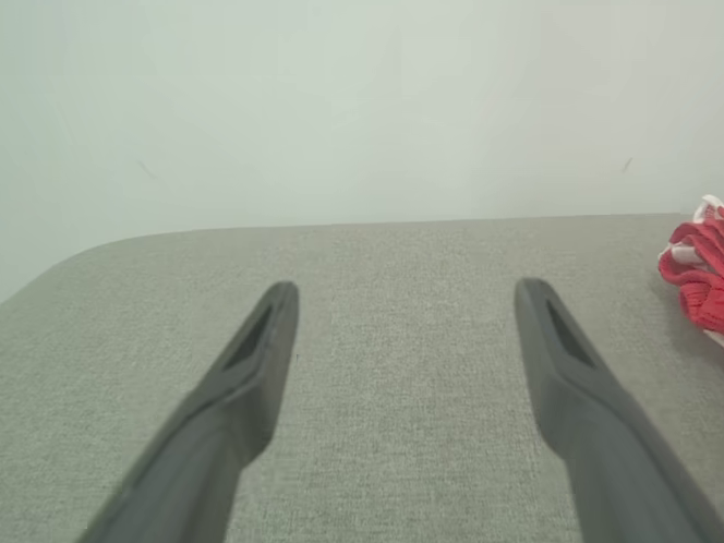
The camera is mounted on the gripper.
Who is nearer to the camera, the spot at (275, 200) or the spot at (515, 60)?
Of the spot at (275, 200) and the spot at (515, 60), the lower depth value goes to the spot at (515, 60).
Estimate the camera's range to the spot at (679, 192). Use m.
The camera is separated from the spot at (679, 192) by 0.630 m.
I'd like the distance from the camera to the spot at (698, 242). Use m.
The distance between the lens and the spot at (698, 242) is 0.296 m.
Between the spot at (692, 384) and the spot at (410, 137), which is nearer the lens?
Of the spot at (410, 137) and the spot at (692, 384), the lower depth value goes to the spot at (692, 384).
